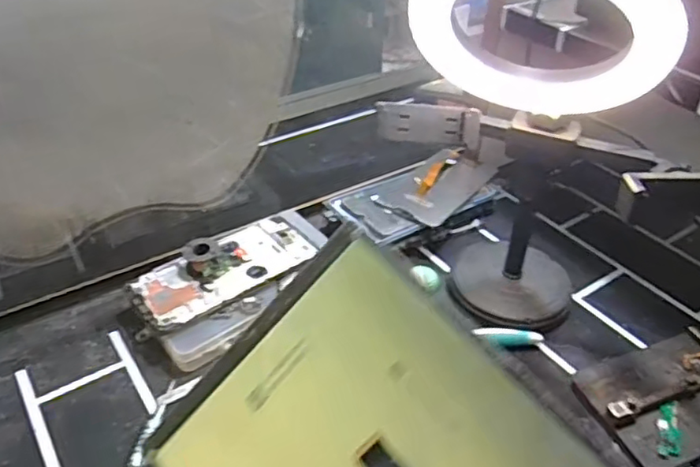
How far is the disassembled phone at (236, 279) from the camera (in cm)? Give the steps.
Opposite edges: (137, 309), (313, 226)
Actual span across the view ≈ 16.5 cm
Span in the image = √((313 − 137)² + (309 − 226)²) = 195 px
Focal length ≈ 620 px
Depth = focal length × actual span / span in the image = 620 × 16.5 / 195 = 52.5 cm
